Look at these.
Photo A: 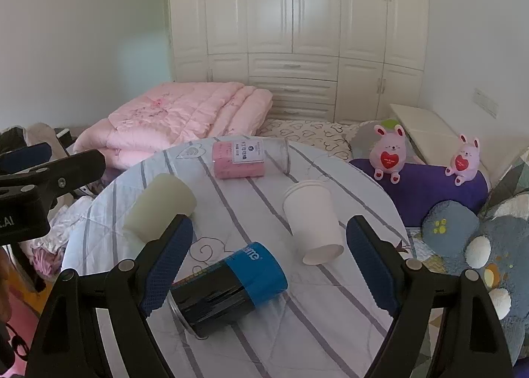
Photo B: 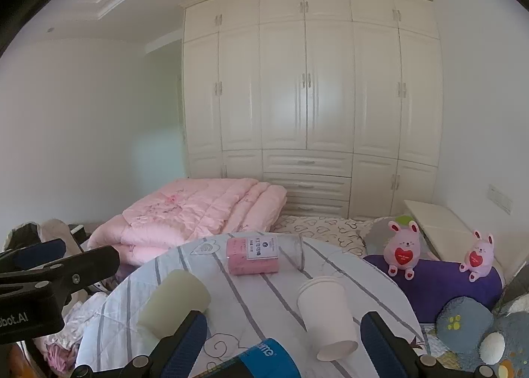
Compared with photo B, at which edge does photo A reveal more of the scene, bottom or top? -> bottom
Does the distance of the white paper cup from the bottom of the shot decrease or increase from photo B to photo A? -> increase
